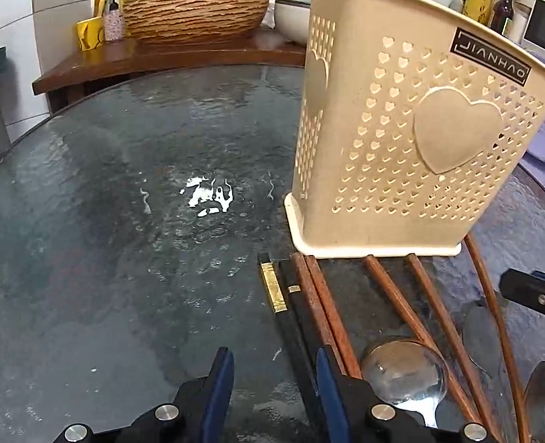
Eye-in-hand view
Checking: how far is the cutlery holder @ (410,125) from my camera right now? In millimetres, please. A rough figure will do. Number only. 131
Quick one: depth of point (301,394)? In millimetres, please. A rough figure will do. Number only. 131
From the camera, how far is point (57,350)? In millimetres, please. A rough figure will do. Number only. 130
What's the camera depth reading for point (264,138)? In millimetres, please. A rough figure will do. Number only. 304
